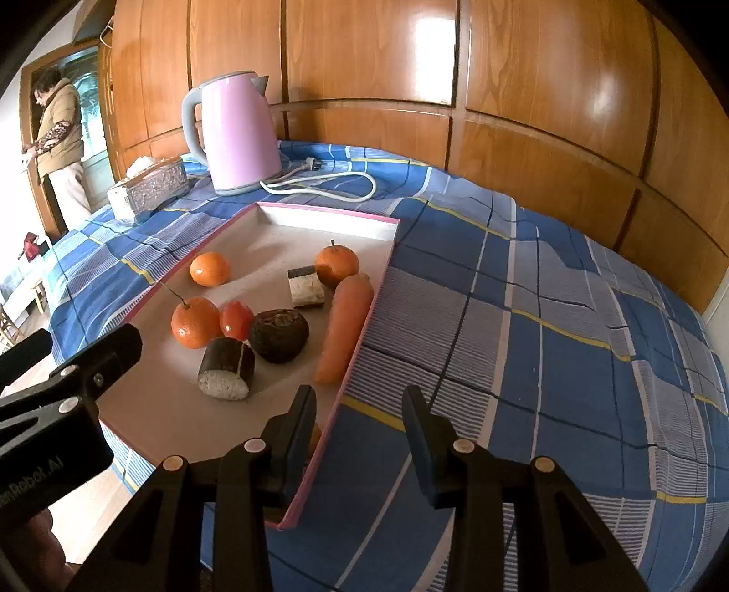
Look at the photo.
1. How far does the camera sit from the spot at column 500, row 147?
0.386 m
2. What distance is the spot at column 243, row 338 from the camera at?
0.186 m
3. What distance separates the spot at column 500, row 147 from the spot at column 245, row 400?
0.534 m
4. Please verify whether the lens is less than 0.55 m from the spot at column 534, row 284.
Yes
5. The spot at column 179, row 298 — depth?
0.226 m
6. camera to the spot at column 514, row 354 distance pls
0.201 m
7. which of the spot at column 245, row 400 and the spot at column 323, row 237 does the camera see from farther away
The spot at column 323, row 237
8. I'm wondering how far the spot at column 534, row 284 is from the spot at column 514, row 354.
0.124 m
